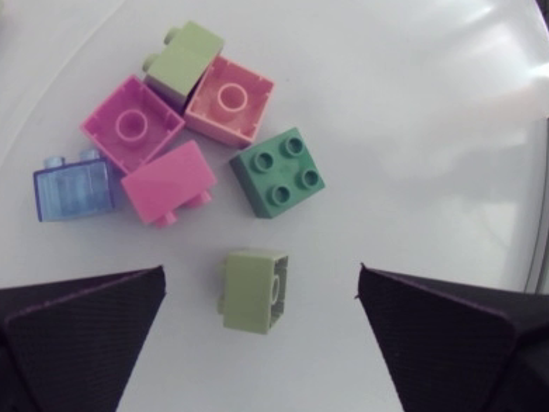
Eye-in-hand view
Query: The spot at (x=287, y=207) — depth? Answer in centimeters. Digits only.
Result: 14.1
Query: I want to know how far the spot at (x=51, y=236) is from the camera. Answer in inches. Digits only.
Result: 4.7
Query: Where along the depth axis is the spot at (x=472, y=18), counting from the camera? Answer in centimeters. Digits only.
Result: 24.5
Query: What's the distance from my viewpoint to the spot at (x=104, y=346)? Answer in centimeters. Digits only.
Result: 6.2
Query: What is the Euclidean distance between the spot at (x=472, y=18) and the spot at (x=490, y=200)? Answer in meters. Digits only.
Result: 0.191
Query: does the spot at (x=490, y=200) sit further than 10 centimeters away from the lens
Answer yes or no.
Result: Yes
